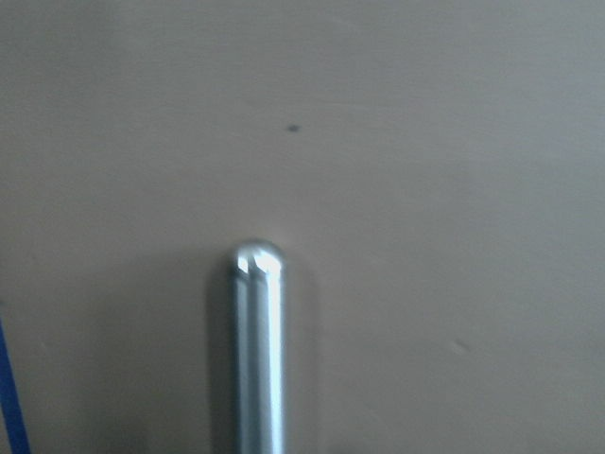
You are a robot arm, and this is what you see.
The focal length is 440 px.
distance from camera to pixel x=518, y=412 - 0.193 metres
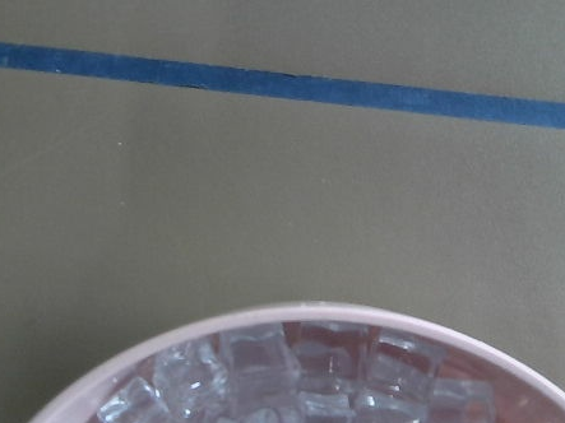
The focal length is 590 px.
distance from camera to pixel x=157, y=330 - 0.251 metres
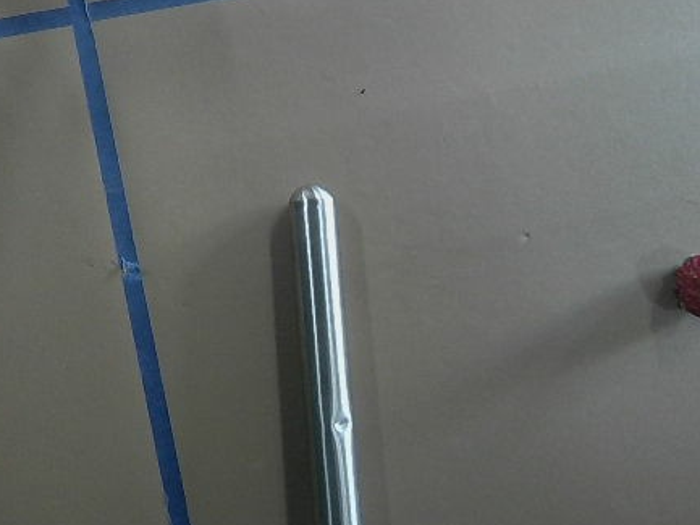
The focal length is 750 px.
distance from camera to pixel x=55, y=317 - 0.372 metres
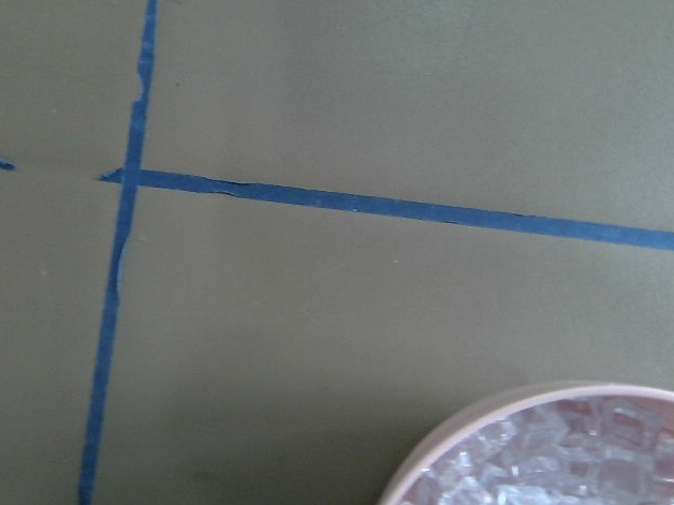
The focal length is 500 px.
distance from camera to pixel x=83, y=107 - 0.303 metres
